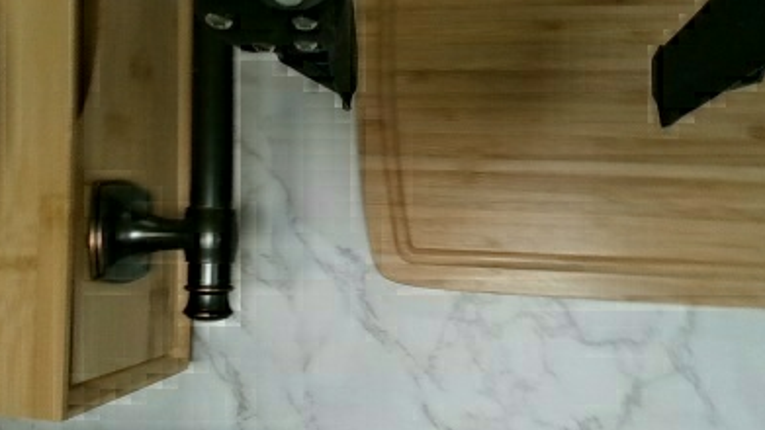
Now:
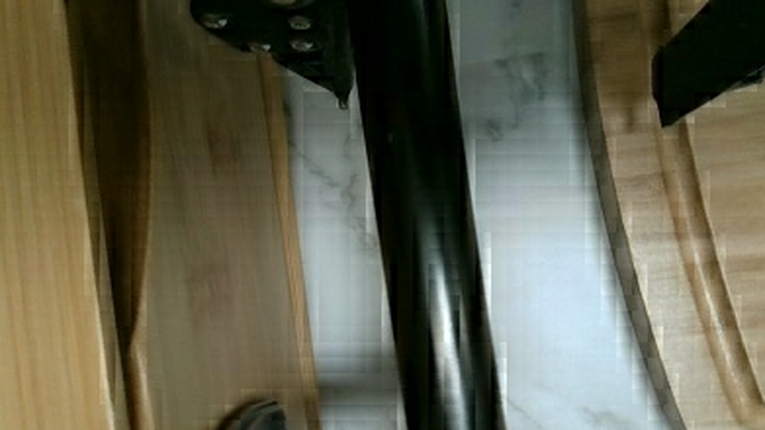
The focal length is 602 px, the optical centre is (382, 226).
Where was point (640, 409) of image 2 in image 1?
[365, 249]
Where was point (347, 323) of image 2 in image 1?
hidden
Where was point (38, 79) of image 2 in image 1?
[67, 25]
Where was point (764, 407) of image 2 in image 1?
[411, 247]
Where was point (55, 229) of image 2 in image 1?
[66, 76]
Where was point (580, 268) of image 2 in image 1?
[346, 170]
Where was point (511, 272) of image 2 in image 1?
[311, 168]
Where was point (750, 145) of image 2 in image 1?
[427, 113]
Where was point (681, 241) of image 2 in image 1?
[386, 157]
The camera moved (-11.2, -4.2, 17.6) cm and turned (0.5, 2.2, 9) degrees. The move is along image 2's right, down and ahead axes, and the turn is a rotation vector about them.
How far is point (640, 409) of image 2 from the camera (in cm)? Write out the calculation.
Same point in image 1: (365, 249)
Lens distortion: small
Without the rotation = (365, 249) rotated by (-0.5, -2.2, -9) degrees = (346, 258)
Shift in x = 346 - 640 = -294 px
Pixels from centre = 346 - 382 = -36 px
Depth = (focal length * move right - pixels from centre * move ahead) / shift = (602 * (-11.2) - (-36) * 17.6) / (-294) = (-6742.4 - (-633.6)) / (-294) = -6108.8 / (-294) = 20.8 cm
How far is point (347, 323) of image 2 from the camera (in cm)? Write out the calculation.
Same point in image 1: hidden, so can't triangulate
Depth by eye: about 22.0 cm
